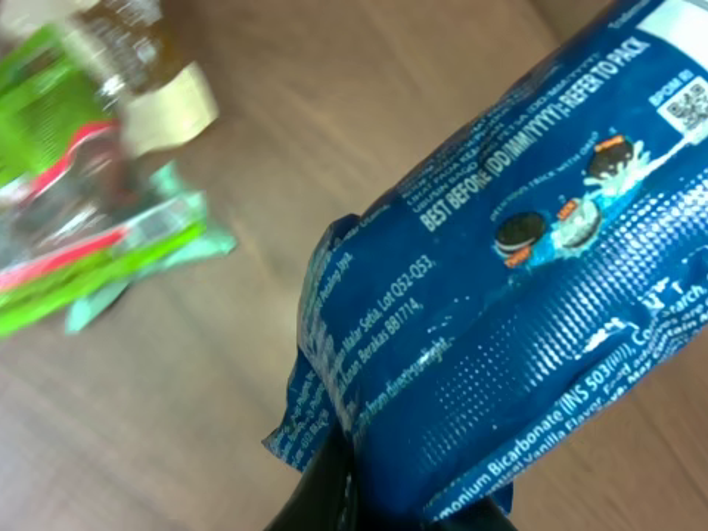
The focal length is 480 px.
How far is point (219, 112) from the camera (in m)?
0.406
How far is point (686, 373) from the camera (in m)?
0.515
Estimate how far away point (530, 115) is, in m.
0.072
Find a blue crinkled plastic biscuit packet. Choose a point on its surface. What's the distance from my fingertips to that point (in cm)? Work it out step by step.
Where the fingertips would meet: at (389, 439), depth ≈ 9.5 cm
Blue crinkled plastic biscuit packet: at (558, 266), depth ≈ 6.5 cm
Ahead = object depth - fingertip depth = 6.5 - 9.5 = -3.0 cm
Right of the fingertips ≈ 2.3 cm
Down from the fingertips ≈ -3.4 cm
Total distance = √(ahead² + right² + down²) = √((-3.0)² + 2.3² + (-3.4)²) = 5.1 cm
